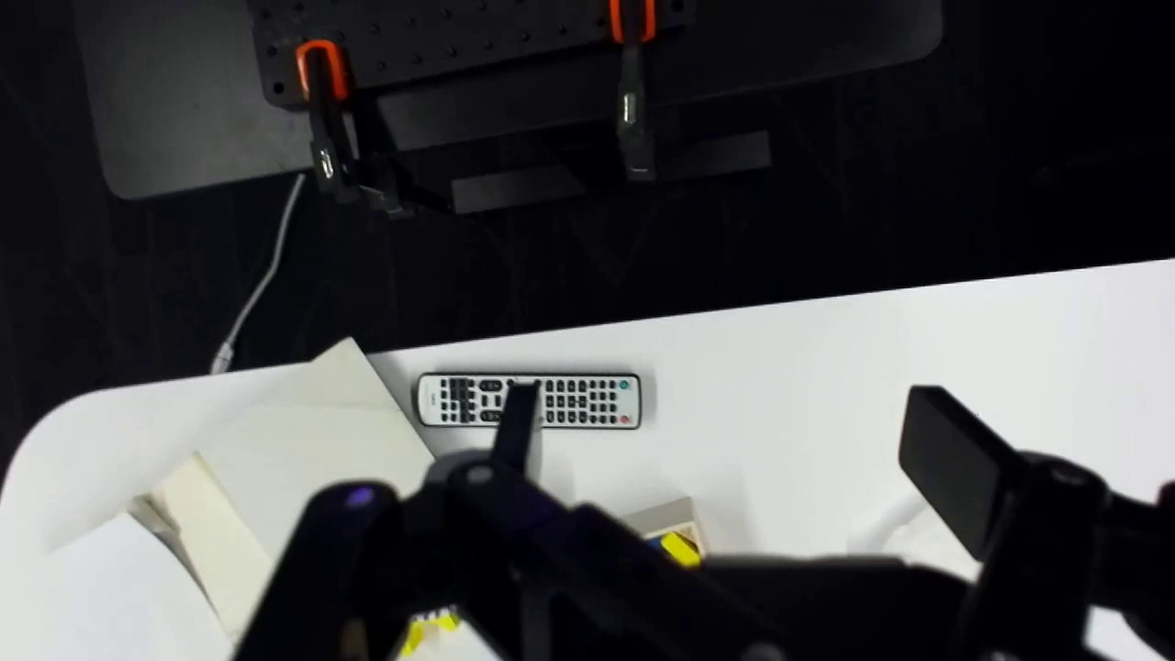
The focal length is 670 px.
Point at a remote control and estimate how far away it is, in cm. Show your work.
Pixel: (585, 400)
Endpoints: (417, 401), (641, 401)
Size in pixels = 641 − 417 = 224 px
Physical size ≈ 20.4 cm
Distance from the camera = focal length × physical size / size in pixels = 670 × 20.4 / 224 = 61.0 cm
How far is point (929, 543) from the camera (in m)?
0.57
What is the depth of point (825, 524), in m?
0.59
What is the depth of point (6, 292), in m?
1.46
